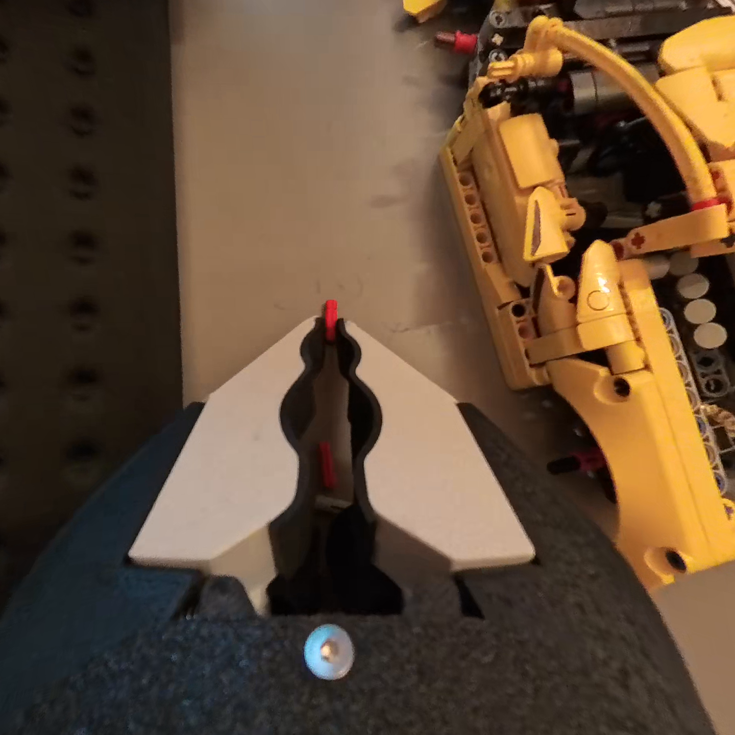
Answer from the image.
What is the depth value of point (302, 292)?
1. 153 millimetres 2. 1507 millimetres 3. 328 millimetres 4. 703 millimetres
1. 153 millimetres
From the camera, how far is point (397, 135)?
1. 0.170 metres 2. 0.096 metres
1. 0.170 metres
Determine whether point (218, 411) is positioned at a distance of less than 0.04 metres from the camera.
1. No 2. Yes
1. No
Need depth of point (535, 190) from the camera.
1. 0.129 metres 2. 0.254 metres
1. 0.129 metres
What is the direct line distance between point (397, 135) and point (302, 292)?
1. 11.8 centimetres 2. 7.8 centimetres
2. 7.8 centimetres
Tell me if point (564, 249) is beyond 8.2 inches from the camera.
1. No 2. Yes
1. No
